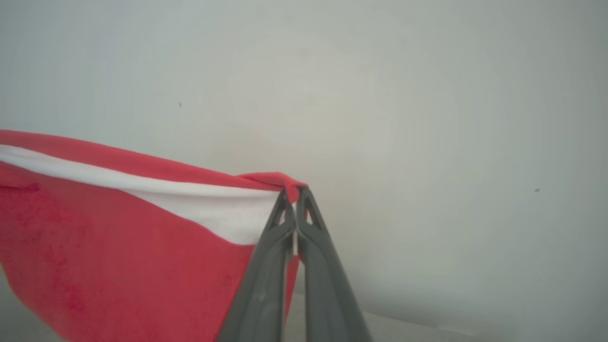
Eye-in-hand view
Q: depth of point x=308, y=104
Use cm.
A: Its depth is about 34.9 cm.
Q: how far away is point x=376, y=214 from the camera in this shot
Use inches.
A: It's about 16.1 in away.
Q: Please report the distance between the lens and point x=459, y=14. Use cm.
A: The depth is 25.4 cm.
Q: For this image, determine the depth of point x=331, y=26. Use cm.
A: Maybe 29.4 cm.
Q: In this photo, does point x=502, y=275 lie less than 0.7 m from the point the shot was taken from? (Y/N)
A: Y.
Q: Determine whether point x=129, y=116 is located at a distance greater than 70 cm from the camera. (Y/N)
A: N.
